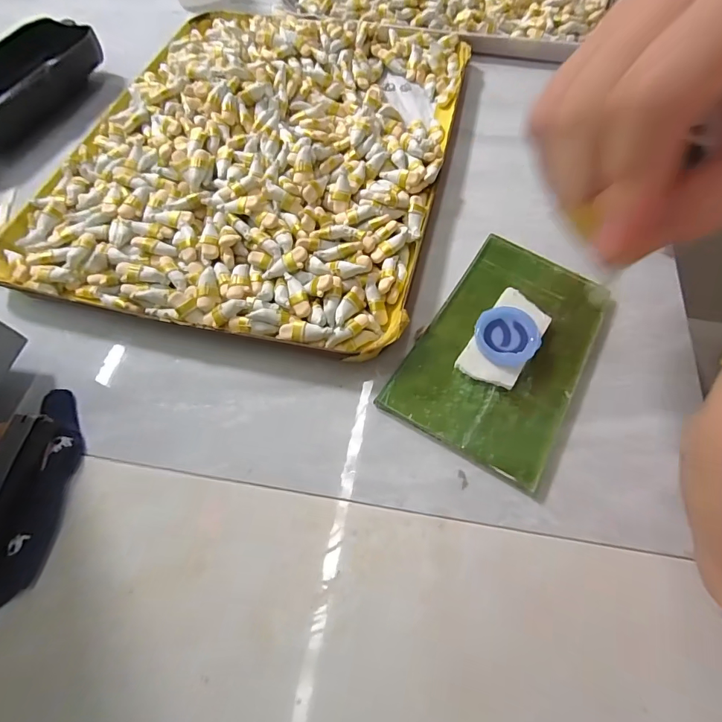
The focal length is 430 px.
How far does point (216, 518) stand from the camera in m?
0.169

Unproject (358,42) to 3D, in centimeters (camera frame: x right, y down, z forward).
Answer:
(-0.1, -20.7, 26.6)

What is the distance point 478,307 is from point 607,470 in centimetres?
8.4

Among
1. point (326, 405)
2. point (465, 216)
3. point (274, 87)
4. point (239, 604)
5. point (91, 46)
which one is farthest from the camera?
point (91, 46)

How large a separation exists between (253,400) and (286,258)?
0.064m

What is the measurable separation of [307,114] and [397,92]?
6.5cm

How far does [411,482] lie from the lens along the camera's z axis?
0.553 ft

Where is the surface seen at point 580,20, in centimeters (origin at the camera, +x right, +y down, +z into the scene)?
(15.2, -23.5, 27.0)

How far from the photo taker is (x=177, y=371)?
19.6 cm

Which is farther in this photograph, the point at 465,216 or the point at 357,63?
the point at 357,63

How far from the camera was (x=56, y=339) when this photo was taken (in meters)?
0.208

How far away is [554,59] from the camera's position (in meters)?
0.270

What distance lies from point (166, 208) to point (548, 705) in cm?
24.8

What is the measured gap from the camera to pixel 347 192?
0.205m

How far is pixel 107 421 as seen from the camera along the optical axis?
0.618 ft

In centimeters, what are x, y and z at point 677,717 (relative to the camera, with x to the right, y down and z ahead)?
(9.6, 10.7, 13.1)

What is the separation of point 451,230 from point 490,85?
13.0 centimetres

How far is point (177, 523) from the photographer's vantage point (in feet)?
0.556

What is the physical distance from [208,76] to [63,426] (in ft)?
0.649

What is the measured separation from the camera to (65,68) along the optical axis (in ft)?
0.892

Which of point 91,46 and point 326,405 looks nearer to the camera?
point 326,405

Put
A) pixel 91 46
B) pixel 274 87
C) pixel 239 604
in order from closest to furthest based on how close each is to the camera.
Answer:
1. pixel 239 604
2. pixel 274 87
3. pixel 91 46

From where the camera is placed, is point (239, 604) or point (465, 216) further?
point (465, 216)
